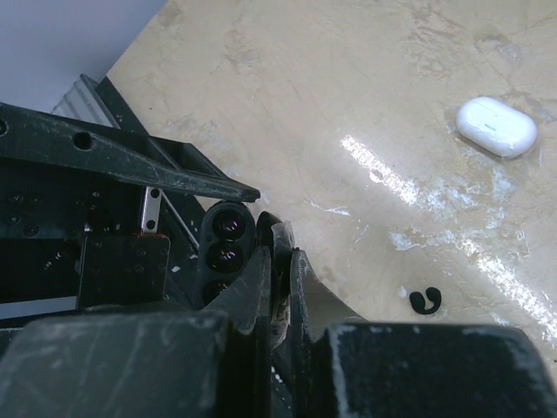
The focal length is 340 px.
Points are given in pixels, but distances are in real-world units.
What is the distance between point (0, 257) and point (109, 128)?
8.1cm

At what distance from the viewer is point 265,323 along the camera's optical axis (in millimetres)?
70

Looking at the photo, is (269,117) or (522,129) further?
(269,117)

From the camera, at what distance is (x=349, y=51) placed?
0.40 metres

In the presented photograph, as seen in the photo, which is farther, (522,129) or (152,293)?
(522,129)

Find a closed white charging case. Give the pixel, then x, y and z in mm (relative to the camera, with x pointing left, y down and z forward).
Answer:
(496, 126), at (-183, -76, 294)

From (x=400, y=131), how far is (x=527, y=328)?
0.21 metres

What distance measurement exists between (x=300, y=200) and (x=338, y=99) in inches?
4.87

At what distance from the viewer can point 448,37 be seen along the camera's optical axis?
0.35 m

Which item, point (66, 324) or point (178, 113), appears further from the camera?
point (178, 113)

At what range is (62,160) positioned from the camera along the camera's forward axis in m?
0.14

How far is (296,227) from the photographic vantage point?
0.38 m

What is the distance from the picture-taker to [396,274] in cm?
32.2

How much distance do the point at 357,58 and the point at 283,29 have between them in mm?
120

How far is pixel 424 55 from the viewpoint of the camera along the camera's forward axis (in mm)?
360

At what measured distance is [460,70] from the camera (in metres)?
0.34

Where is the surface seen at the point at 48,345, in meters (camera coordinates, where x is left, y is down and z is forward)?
(0.023, 0.012, 0.032)

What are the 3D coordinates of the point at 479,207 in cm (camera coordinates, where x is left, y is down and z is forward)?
(-17.5, -0.6, 30.6)
